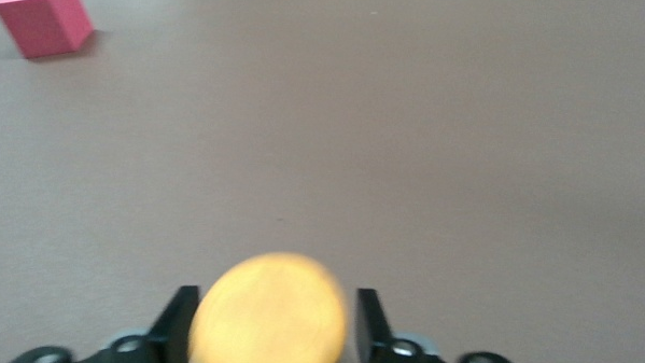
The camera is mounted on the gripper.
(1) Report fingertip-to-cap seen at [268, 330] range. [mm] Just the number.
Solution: 48
